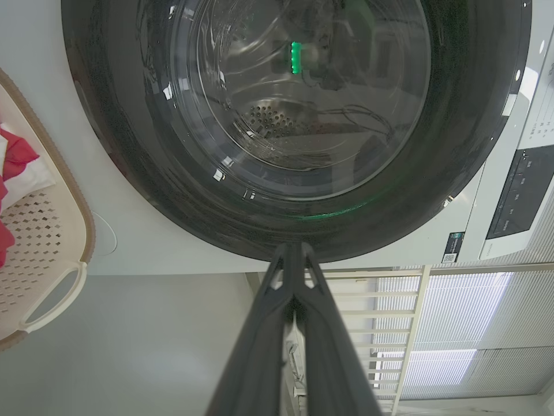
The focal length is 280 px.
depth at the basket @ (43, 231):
0.432 metres.
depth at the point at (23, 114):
0.359 metres.
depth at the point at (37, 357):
0.496 metres.
